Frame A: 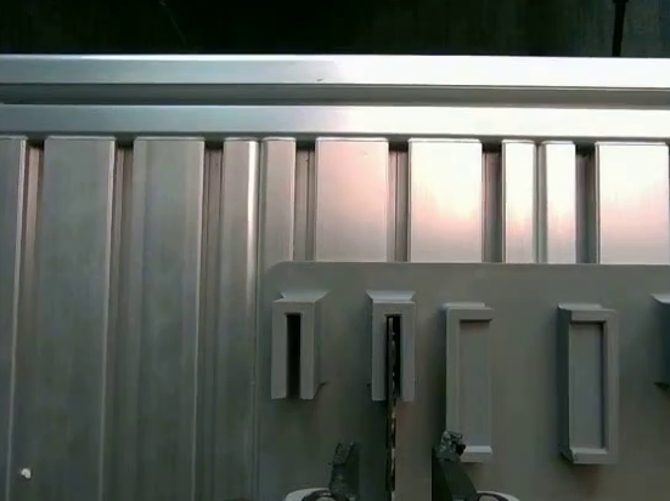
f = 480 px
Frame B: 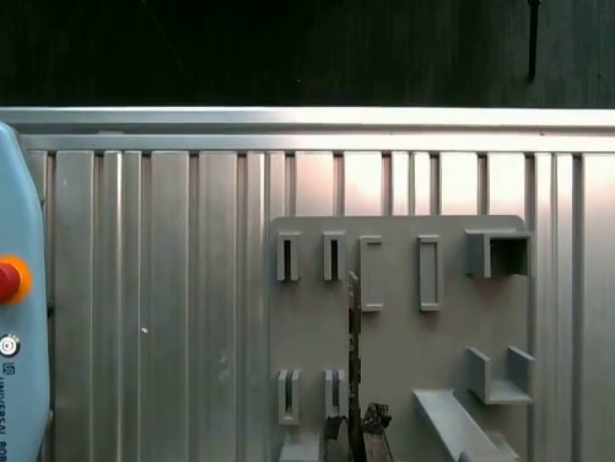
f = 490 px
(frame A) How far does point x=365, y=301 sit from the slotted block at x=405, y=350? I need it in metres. 0.029 m
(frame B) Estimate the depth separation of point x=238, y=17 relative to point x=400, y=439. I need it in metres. 0.841 m
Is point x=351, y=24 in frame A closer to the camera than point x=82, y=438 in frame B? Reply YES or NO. NO
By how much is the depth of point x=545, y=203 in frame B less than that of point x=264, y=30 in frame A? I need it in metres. 0.655 m
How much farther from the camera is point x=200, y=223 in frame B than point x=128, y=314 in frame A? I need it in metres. 0.196 m
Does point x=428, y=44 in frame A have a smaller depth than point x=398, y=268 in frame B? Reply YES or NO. NO
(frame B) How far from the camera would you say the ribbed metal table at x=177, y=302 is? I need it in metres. 0.402 m
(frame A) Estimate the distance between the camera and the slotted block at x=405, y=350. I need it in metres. 0.174 m
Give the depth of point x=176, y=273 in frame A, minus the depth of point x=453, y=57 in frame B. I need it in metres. -1.005 m
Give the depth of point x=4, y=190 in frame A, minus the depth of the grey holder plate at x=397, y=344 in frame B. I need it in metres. -0.179 m
